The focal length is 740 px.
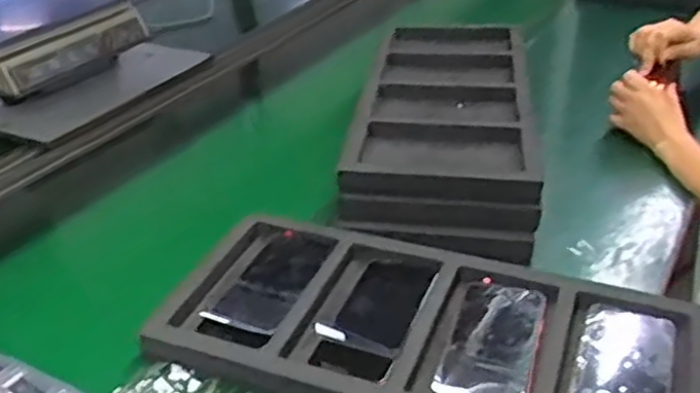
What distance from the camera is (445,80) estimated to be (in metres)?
1.059

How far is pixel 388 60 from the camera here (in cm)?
113.0

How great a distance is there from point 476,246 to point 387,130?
0.654 feet

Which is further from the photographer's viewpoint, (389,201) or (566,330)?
(389,201)

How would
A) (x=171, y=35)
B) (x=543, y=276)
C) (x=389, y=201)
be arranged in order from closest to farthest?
(x=543, y=276) < (x=389, y=201) < (x=171, y=35)

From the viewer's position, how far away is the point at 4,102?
4.167ft

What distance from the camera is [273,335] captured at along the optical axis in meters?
0.678

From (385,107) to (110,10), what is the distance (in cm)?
64.5

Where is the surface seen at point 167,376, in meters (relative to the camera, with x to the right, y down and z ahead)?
(-0.169, 0.166, 0.683)

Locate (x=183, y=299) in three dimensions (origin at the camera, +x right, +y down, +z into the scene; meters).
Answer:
(-0.161, 0.100, 0.717)

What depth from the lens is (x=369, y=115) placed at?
38.01 inches

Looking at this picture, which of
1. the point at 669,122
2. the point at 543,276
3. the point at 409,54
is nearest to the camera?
the point at 543,276

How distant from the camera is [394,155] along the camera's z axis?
2.813 ft

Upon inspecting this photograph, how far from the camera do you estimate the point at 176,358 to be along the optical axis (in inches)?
27.03

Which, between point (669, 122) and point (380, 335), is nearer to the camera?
point (380, 335)

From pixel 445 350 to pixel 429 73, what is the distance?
525 mm

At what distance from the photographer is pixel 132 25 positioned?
1369 mm

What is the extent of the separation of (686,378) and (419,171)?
0.343 meters

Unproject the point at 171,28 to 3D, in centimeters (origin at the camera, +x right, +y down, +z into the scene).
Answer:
(-41.6, -39.2, 172.3)

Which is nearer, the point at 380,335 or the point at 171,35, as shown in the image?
the point at 380,335

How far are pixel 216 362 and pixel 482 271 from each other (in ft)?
0.934

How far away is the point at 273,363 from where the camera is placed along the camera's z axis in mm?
652

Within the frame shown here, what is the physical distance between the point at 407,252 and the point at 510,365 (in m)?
0.185
